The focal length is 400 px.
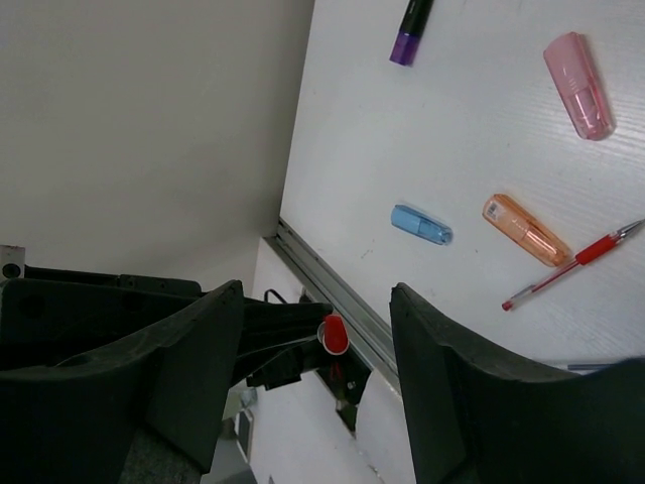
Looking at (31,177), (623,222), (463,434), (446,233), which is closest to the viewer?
(463,434)

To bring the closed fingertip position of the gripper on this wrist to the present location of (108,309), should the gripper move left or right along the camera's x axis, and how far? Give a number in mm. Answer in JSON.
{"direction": "left", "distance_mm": 78}

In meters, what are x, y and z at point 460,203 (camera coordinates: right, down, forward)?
(0.134, -0.037, 0.412)

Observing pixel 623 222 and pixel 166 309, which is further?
pixel 623 222

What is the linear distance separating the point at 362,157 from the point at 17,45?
470 mm

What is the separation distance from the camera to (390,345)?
1.716 feet

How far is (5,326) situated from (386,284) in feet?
1.419

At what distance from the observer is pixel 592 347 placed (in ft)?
1.028

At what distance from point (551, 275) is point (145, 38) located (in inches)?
24.14

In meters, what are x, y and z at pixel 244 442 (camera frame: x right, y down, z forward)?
(-0.224, 0.523, 1.013)

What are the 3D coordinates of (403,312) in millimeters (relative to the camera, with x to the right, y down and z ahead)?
(21, 21, 116)

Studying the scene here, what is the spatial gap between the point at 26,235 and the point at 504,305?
68.3 cm

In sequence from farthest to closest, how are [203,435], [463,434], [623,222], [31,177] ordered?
[31,177] > [623,222] > [203,435] > [463,434]

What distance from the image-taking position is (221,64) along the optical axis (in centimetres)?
64.1

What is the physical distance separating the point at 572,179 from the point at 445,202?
132mm

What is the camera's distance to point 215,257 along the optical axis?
80.2 cm

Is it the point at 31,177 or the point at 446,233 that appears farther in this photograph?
the point at 31,177

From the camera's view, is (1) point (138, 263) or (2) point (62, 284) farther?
(1) point (138, 263)

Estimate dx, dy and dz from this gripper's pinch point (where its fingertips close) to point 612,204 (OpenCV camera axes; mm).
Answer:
(218, -45, 146)

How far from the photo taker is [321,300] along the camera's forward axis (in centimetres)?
64.6

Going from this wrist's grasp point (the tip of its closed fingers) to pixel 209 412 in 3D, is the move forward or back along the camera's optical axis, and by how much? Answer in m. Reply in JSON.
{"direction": "back", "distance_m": 0.042}

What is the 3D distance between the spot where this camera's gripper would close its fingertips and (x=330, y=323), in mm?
14

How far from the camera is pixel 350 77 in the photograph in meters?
0.555

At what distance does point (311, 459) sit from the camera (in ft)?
2.399

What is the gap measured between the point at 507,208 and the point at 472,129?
91 millimetres

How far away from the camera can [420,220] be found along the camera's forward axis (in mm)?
447

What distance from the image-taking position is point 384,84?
1.628ft
